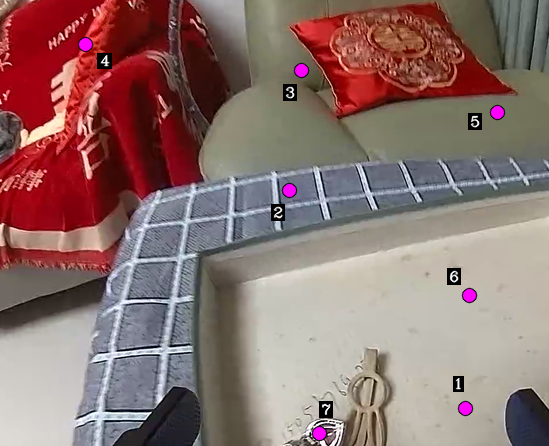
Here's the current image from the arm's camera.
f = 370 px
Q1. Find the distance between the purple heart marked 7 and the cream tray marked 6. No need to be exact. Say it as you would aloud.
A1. one hundred twenty-four millimetres

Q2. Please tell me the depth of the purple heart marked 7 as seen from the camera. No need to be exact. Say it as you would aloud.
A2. one hundred forty-nine millimetres

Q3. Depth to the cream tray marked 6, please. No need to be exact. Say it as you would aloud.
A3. one hundred ninety-nine millimetres

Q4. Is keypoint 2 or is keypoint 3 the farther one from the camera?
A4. keypoint 3

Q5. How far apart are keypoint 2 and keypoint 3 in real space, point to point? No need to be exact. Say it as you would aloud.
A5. seven hundred eighteen millimetres

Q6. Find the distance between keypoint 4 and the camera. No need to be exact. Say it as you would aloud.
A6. seven hundred fifty-two millimetres

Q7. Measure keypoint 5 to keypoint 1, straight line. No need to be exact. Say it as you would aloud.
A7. six hundred fifty millimetres

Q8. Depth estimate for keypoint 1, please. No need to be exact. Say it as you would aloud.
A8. one hundred forty-five millimetres

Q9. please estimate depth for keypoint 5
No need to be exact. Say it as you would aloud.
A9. six hundred four millimetres

